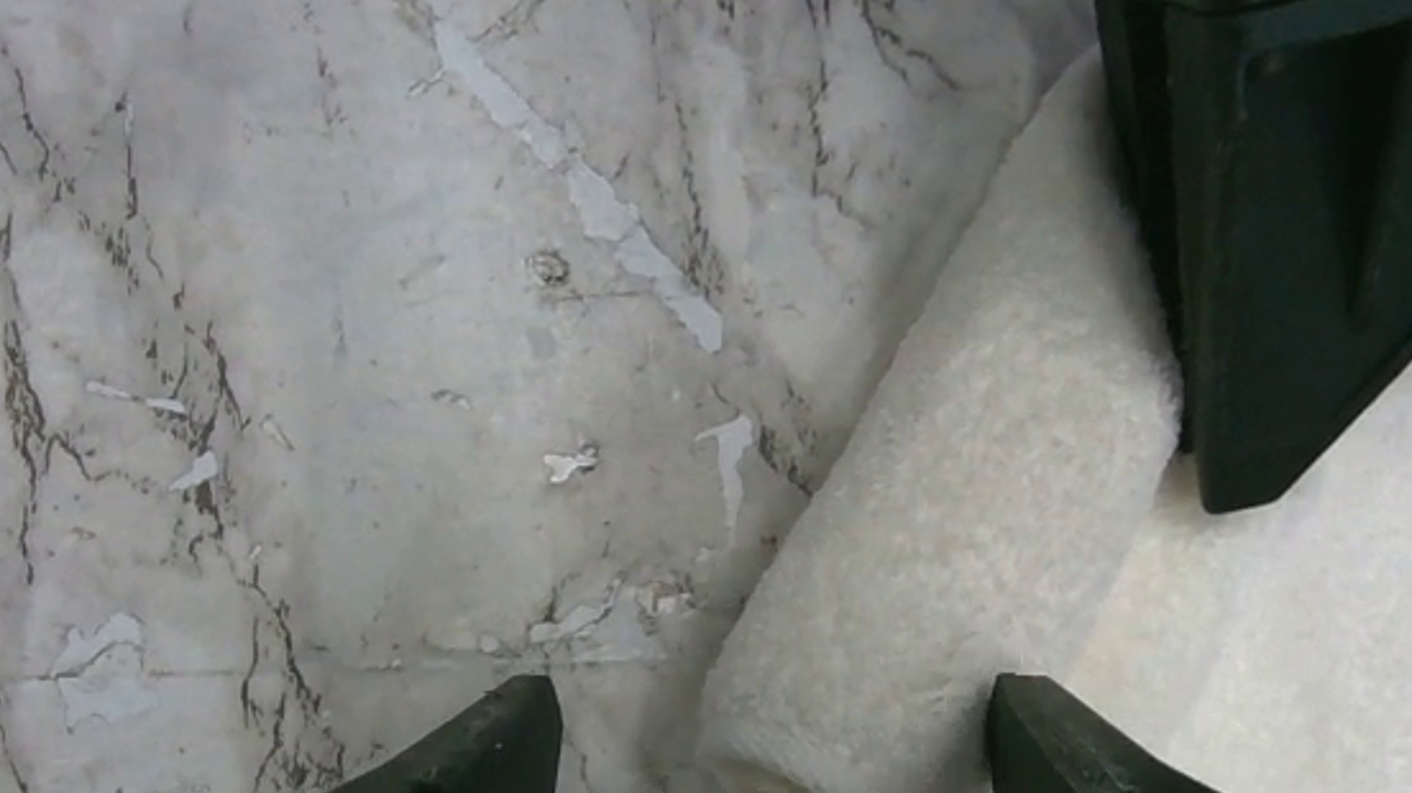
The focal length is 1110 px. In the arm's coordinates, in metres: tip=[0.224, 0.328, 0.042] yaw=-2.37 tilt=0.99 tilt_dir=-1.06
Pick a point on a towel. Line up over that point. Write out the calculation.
Towel: at (934, 589)
Where the gripper would land: (764, 695)
Error right in the image ≈ 0.023 m
Error up in the image ≈ 0.014 m
Image right, in the arm's axes = (cos(yaw), sin(yaw)) = (cos(-2.37), sin(-2.37)) = (-0.717, -0.697)
Image up, in the arm's axes = (-sin(yaw), cos(yaw)) = (0.697, -0.717)
Move = error right * image right + error up * image up = 0.023 * (-0.717, -0.697) + 0.014 * (0.697, -0.717) = (-0.007, -0.026) m
New position = tip + move = (0.224, 0.328) + (-0.007, -0.026) = (0.217, 0.302) m
Length of the move = sqrt((-0.007)^2 + (-0.026)^2) = 0.027 m
Lined up already (within 0.02 m)? 0.027 >= 0.02, so no
